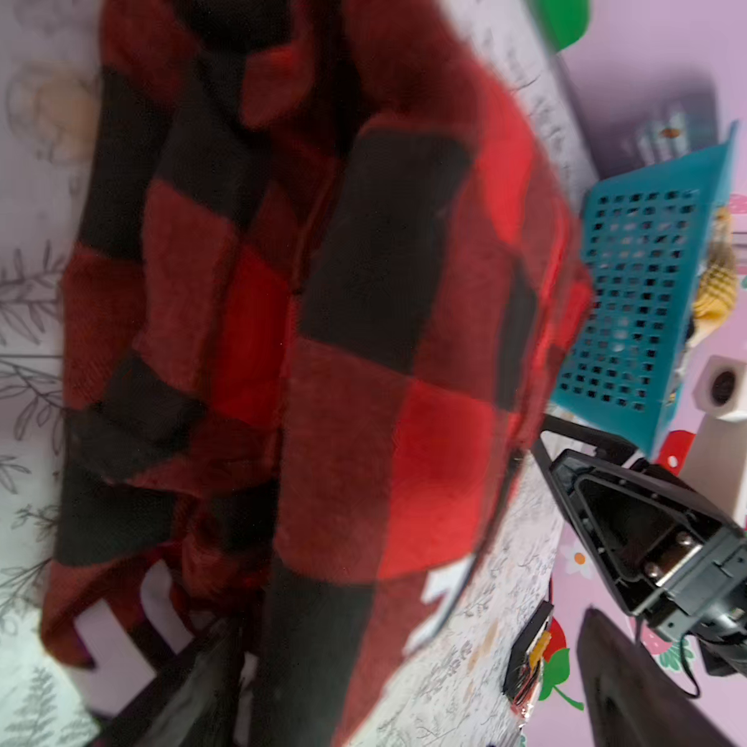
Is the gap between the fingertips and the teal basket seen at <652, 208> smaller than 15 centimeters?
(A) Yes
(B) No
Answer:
B
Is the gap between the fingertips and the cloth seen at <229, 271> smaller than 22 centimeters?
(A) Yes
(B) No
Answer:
A
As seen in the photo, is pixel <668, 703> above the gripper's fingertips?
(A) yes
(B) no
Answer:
B
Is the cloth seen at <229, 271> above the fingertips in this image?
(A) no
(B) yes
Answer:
B
